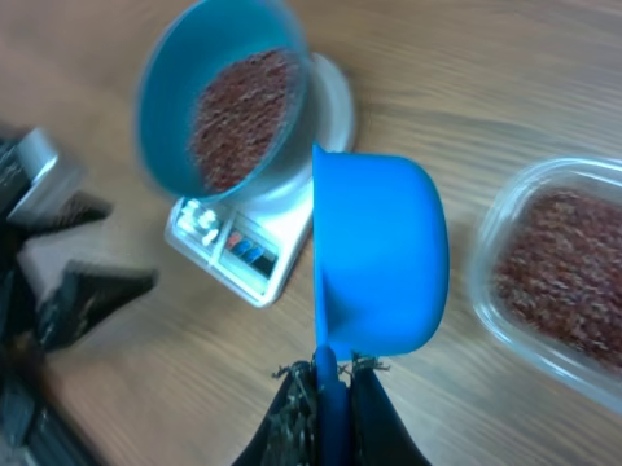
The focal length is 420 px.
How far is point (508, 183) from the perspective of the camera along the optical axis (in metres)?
0.303

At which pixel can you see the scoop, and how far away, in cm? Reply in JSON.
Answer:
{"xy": [380, 253], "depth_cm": 9.8}

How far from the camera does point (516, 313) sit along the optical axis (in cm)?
25.5

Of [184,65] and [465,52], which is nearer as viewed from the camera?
[465,52]

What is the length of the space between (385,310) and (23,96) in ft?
2.577

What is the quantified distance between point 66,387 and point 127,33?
1.508 ft

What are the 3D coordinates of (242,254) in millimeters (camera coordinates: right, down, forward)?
(-62, 20, 400)

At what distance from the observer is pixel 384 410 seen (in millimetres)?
68

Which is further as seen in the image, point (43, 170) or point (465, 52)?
point (465, 52)

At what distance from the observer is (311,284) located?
38.0cm

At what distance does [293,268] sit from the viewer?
39.1 centimetres

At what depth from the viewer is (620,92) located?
272 mm

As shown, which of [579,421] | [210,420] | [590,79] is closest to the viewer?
[579,421]

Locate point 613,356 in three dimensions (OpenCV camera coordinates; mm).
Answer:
(175, 72, 228)

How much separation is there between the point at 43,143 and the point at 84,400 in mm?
369

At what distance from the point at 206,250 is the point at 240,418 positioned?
0.164 metres

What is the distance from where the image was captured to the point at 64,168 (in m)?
0.271

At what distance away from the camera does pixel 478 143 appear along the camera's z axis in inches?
12.51
